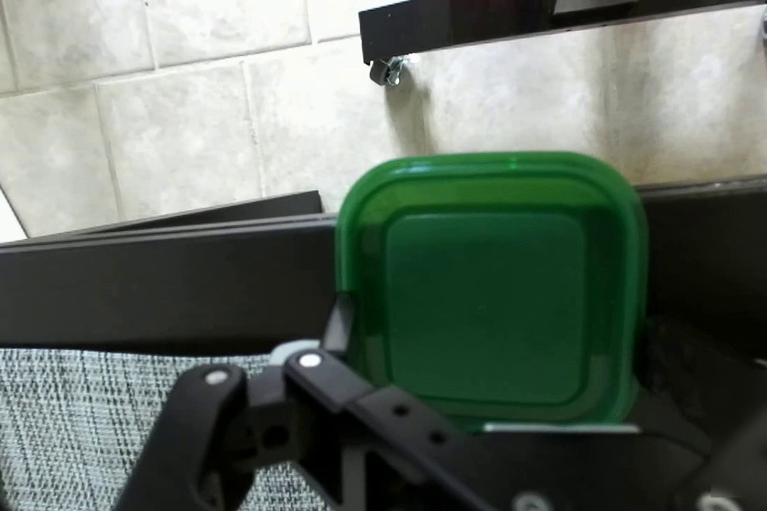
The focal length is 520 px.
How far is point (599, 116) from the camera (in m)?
0.810
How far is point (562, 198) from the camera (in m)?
0.141
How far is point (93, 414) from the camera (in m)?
0.187
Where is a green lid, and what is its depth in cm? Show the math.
Pixel: (491, 242)
Edges: (351, 295), (644, 286)
Apparent size = sqrt((644 - 351)^2 + (295 - 286)^2) = 293 px
Actual size ≈ 8.2 cm
Distance from the camera = focal length * actual size / apparent size = 520 * 8.2 / 293 = 14.6 cm
